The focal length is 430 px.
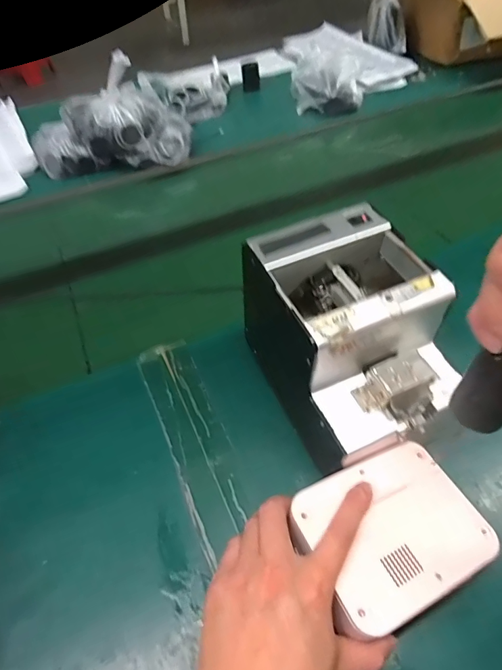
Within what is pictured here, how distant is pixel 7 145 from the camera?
0.809 metres

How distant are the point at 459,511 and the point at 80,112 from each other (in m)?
0.751

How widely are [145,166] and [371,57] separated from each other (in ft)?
2.194

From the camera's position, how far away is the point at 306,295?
1.300 ft

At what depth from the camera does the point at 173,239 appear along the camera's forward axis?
0.672m

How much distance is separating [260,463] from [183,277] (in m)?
0.374

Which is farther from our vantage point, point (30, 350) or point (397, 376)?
point (30, 350)

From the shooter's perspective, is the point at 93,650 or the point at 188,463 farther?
the point at 188,463

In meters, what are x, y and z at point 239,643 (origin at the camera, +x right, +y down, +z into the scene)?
(-0.006, 0.176, 0.246)

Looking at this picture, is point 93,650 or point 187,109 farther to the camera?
point 187,109

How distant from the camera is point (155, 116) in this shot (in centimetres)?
71.6

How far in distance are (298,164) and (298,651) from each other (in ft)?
2.536

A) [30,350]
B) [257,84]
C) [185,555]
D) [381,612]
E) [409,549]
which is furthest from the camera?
[257,84]

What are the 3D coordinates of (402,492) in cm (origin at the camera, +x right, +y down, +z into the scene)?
(11.5, 12.0, 32.7)

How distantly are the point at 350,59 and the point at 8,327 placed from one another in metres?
0.811

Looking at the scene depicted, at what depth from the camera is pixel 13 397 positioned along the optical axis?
1.542ft

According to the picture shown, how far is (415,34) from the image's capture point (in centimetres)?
103.7

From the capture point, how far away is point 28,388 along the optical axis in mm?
488

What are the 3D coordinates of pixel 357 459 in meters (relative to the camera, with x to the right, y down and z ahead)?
(0.085, 0.100, 0.344)

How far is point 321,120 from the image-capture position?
0.863 m

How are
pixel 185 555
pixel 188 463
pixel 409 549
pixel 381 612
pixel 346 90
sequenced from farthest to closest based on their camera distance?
pixel 346 90 → pixel 188 463 → pixel 185 555 → pixel 409 549 → pixel 381 612

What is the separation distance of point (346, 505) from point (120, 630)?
0.192 m

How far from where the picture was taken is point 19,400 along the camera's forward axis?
47.2 cm
